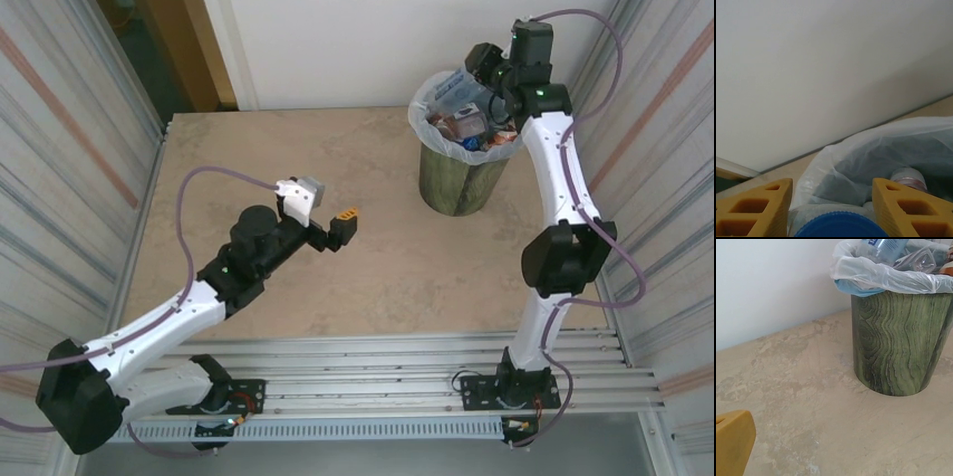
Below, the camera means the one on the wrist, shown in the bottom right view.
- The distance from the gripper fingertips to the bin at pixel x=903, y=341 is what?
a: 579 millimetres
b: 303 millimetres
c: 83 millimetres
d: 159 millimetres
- b: 303 millimetres
